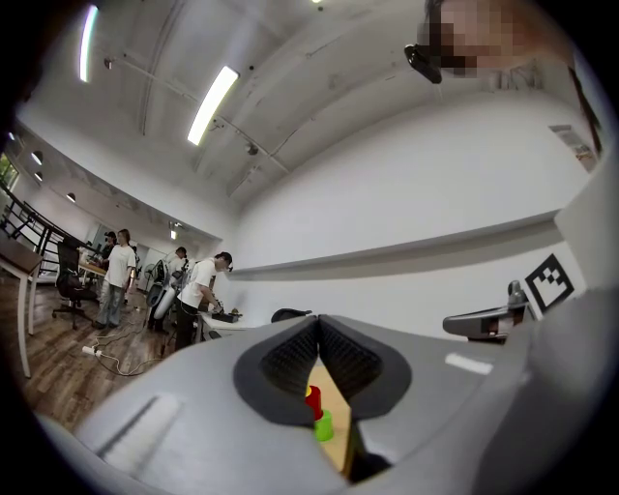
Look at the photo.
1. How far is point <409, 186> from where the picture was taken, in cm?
87.3cm
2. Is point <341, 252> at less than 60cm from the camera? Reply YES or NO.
NO
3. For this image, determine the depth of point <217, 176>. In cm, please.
262.4cm
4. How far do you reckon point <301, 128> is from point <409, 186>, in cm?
144.7cm
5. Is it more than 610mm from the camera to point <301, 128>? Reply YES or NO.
YES
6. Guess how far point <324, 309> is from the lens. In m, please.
1.141m
